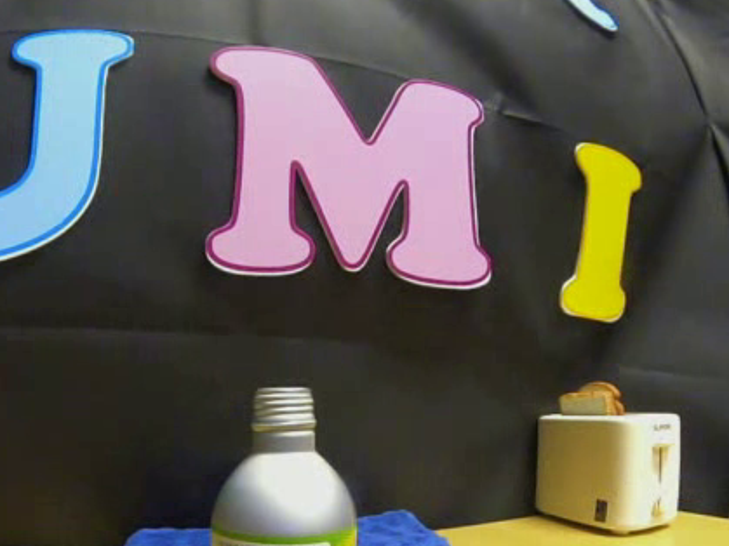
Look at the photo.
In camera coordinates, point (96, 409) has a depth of 48 cm.
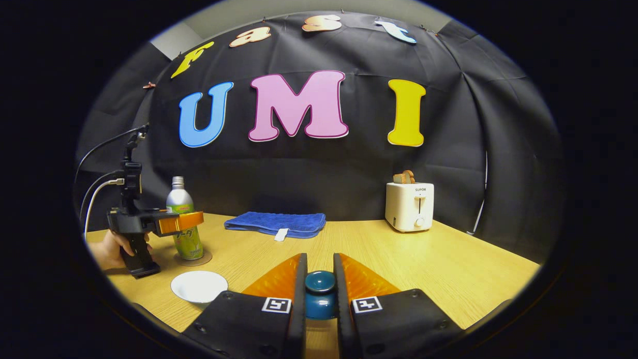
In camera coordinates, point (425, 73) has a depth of 47 cm.
